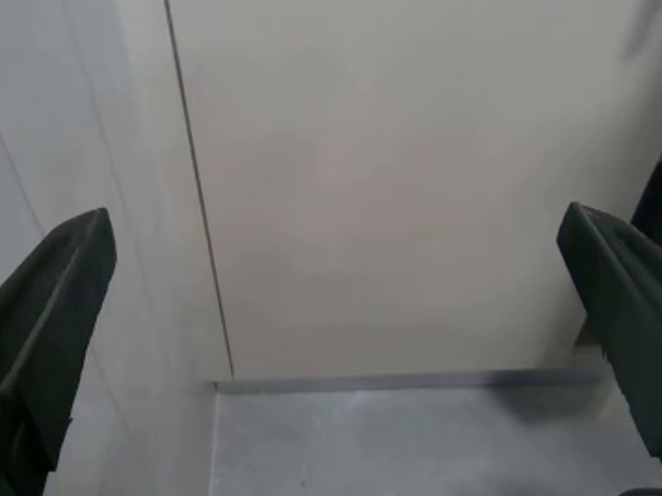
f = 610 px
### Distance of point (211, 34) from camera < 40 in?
yes

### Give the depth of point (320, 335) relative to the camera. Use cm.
70.0 cm

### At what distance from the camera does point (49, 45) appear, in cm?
29.6 cm

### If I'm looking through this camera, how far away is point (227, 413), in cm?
74.8 cm

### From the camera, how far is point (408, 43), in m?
0.462 m

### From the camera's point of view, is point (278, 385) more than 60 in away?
no

